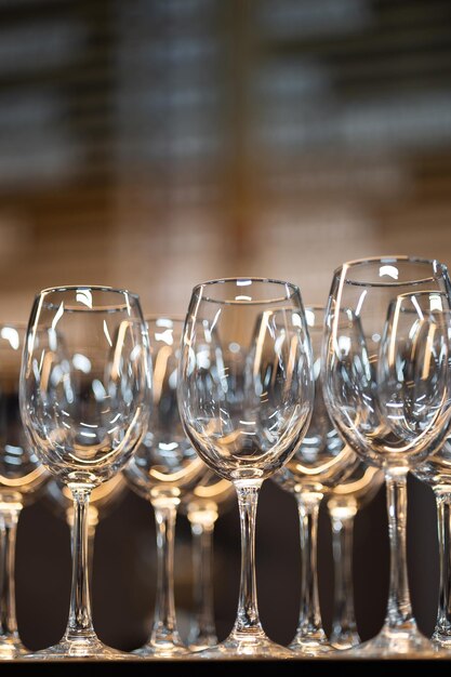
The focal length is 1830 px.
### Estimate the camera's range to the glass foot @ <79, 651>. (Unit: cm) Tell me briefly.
Estimated at 99.7cm.

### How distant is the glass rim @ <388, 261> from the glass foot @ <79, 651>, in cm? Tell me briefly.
Best guess: 28.3cm.

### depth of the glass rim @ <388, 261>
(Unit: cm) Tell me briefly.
105.4cm from the camera.

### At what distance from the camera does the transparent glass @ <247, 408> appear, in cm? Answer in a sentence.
It's roughly 103.9cm from the lens.

